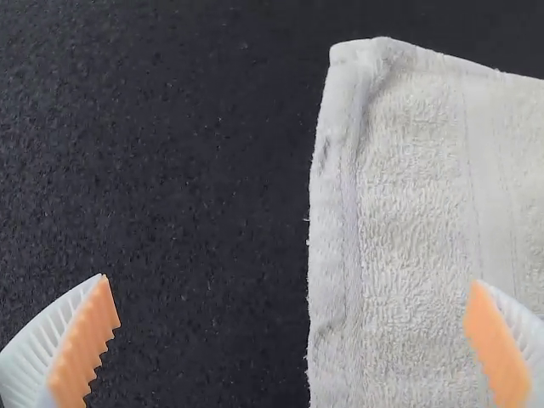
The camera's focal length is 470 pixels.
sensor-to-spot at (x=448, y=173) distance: 18.3 centimeters.
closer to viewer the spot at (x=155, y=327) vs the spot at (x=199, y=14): The spot at (x=155, y=327).
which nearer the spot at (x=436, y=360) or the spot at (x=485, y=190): The spot at (x=436, y=360).
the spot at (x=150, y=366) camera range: 15.1 centimeters.
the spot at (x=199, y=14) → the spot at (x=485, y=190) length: 15.7 centimeters.
